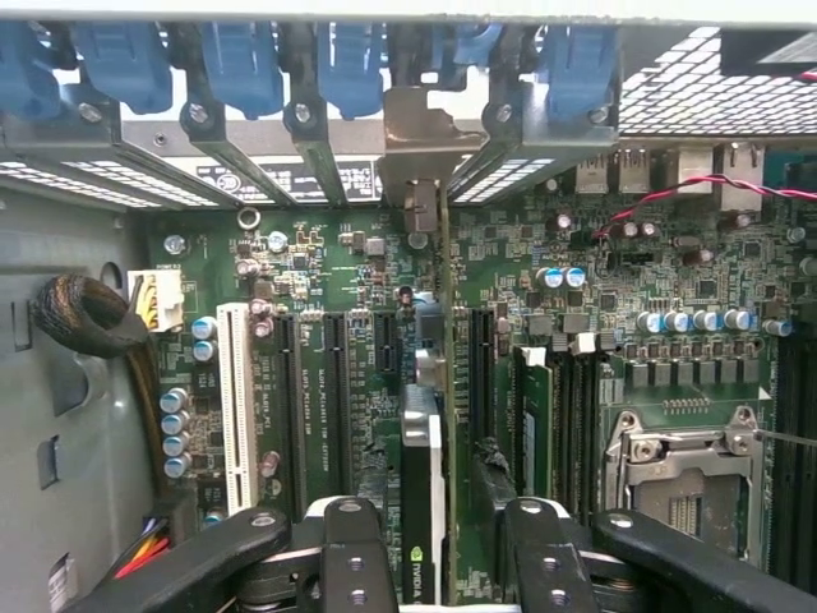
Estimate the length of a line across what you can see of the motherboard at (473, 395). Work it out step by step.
True size ≈ 27.1 cm
Endpoints: (163, 418), (776, 374)
Size in pixels = sqrt((776 - 163)^2 + (418 - 374)^2) = 615 px
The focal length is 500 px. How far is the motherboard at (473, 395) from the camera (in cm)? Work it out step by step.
Depth = focal length * true size / size in pixels = 500 * 27.1 / 615 = 22.0 cm
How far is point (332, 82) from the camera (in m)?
0.090
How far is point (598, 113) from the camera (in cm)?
10.3
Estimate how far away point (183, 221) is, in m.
0.204
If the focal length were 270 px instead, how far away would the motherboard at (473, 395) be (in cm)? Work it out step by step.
Depth = focal length * true size / size in pixels = 270 * 27.1 / 615 = 11.9 cm
